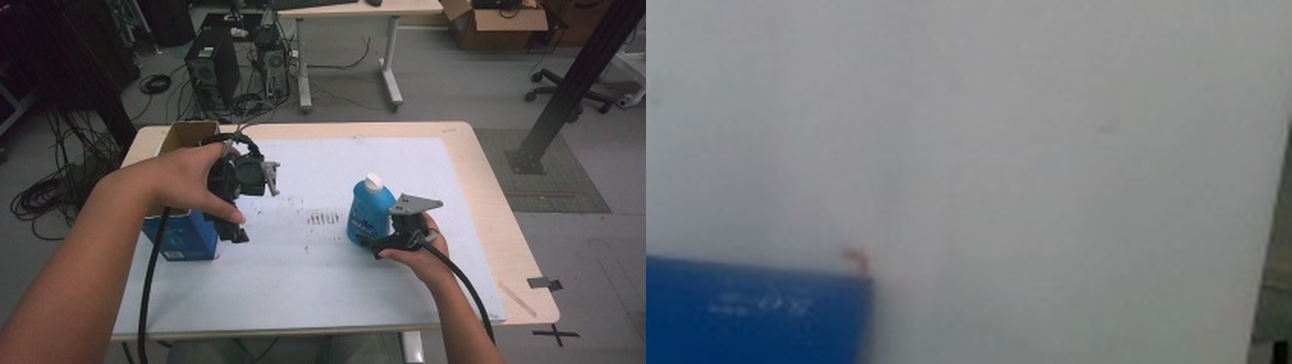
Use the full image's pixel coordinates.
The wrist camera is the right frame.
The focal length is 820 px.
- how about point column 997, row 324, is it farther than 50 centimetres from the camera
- no
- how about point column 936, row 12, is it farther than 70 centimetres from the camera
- no
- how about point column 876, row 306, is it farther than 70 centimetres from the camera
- no
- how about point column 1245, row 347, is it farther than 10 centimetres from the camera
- yes
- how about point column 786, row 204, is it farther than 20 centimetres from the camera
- yes
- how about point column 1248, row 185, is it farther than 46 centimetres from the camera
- no
